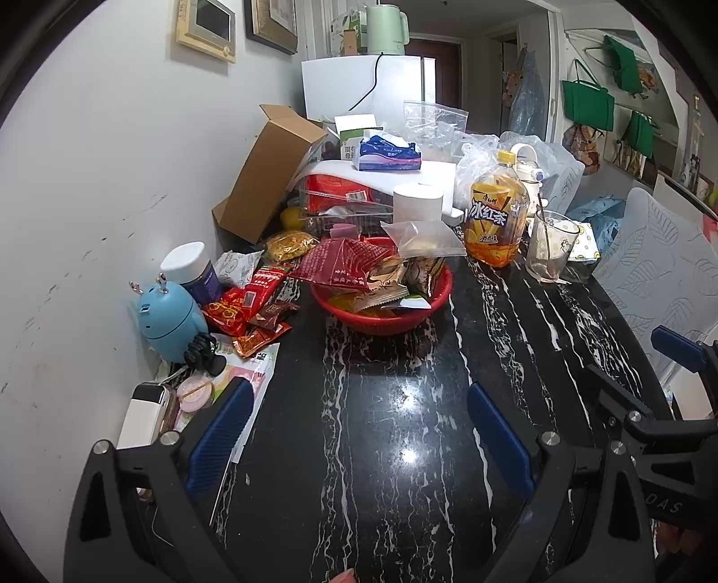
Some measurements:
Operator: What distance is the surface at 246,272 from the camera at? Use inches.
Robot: 16.7 inches
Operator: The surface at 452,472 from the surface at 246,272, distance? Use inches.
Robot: 15.8 inches
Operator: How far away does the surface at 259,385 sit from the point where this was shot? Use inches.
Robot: 11.5 inches
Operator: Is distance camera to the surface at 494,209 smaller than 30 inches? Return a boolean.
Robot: true
